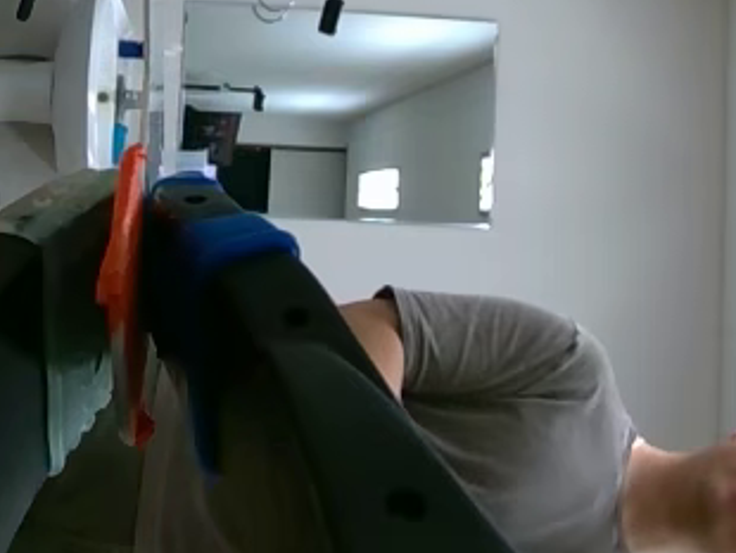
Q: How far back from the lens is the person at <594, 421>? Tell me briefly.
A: 0.96 m.
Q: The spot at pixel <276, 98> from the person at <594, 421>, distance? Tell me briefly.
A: About 1.85 m, straight-line.
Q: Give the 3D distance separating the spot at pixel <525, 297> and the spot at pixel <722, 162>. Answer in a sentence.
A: They're about 0.60 m apart.
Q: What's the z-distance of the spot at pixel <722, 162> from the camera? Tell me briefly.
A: 2.45 m from the camera.
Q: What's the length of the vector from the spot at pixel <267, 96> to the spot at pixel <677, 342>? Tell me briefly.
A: roughly 1.25 m
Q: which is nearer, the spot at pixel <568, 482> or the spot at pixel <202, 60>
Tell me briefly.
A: The spot at pixel <568, 482>.
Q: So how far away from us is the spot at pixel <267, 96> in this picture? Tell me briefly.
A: Roughly 2.60 m from the viewpoint.
